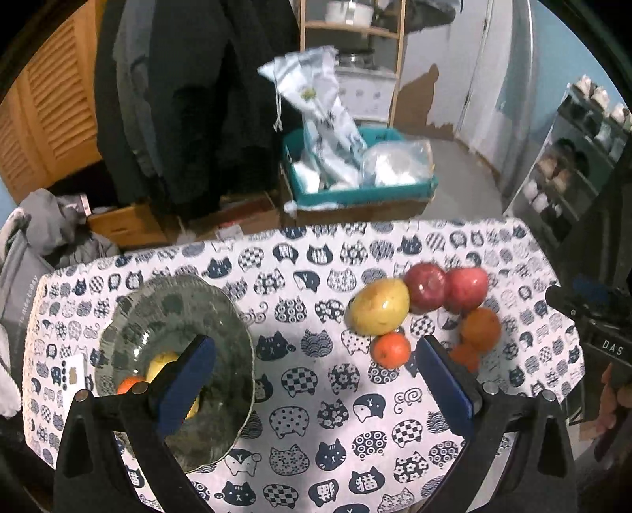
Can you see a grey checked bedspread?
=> no
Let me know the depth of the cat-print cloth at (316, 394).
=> 240 mm
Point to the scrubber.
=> I can't answer that: there isn't a scrubber in the photo.
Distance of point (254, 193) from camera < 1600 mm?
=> yes
